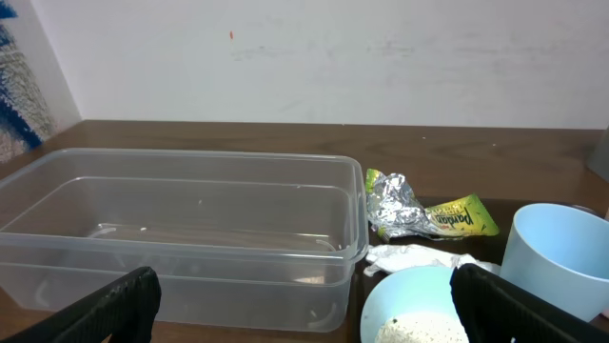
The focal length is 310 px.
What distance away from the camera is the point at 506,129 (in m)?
0.581

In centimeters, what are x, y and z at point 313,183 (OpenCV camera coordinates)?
(0.6, 1.1, 31.1)

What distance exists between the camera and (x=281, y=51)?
56.0 cm

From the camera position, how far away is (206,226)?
1.177 feet

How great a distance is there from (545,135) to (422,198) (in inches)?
13.28

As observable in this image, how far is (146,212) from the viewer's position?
361 mm

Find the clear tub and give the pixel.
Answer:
(181, 219)

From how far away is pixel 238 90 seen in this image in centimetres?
60.5

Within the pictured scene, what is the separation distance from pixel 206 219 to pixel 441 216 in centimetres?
26.6

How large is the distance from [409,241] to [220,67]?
18.27 inches

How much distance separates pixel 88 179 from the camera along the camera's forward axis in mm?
344

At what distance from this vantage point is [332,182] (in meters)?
0.305

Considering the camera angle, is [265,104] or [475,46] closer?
[475,46]

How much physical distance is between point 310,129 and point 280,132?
5.9 centimetres

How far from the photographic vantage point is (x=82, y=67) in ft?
2.021

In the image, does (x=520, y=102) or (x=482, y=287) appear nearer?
(x=482, y=287)

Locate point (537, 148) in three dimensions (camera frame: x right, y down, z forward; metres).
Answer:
(0.386, -0.040, 0.513)
